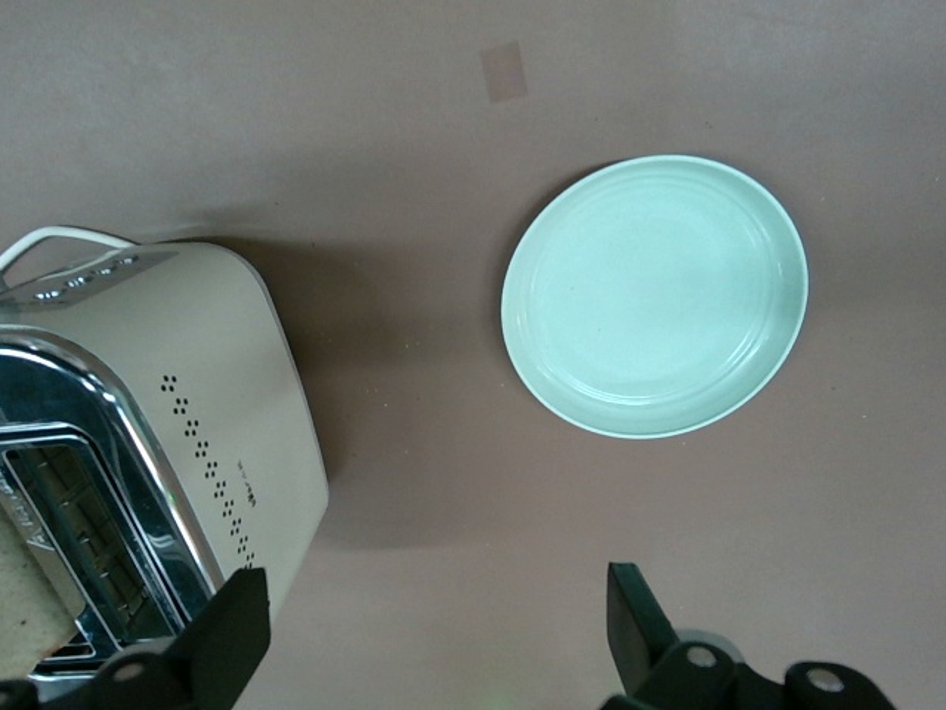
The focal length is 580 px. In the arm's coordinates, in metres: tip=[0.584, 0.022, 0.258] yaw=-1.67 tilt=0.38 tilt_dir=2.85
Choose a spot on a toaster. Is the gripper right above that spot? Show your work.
Toaster: at (163, 469)
Where the gripper would land: (489, 281)
Gap right in the picture ≈ -0.146 m
Gap up in the picture ≈ -0.035 m
Picture right, in the arm's axes = (cos(yaw), sin(yaw)) = (cos(-1.67), sin(-1.67)) = (-0.099, -0.995)
Picture up, in the arm's axes = (-sin(yaw), cos(yaw)) = (0.995, -0.099)
Move = gap right × picture right + gap up × picture up = -0.146 × (-0.099, -0.995) + (-0.035) × (0.995, -0.099) = (-0.020, 0.149) m
New position = tip + move = (0.584, 0.022) + (-0.020, 0.149) = (0.564, 0.171) m
Distance to move = √((-0.020)² + 0.149²) = 0.150 m
Lined up (within 0.02 m)? 0.150 ≥ 0.02, so no
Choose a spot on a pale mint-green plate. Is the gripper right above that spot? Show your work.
Pale mint-green plate: at (655, 292)
Where the gripper would land: (489, 281)
Gap right in the picture ≈ 0.115 m
Gap up in the picture ≈ -0.006 m
Picture right, in the arm's axes = (cos(yaw), sin(yaw)) = (cos(-1.67), sin(-1.67)) = (-0.099, -0.995)
Picture up, in the arm's axes = (-sin(yaw), cos(yaw)) = (0.995, -0.099)
Move = gap right × picture right + gap up × picture up = 0.115 × (-0.099, -0.995) + (-0.006) × (0.995, -0.099) = (-0.017, -0.114) m
New position = tip + move = (0.584, 0.022) + (-0.017, -0.114) = (0.567, -0.092) m
Distance to move = √((-0.017)² + (-0.114)²) = 0.115 m
Lined up (within 0.02 m)? 0.115 ≥ 0.02, so no
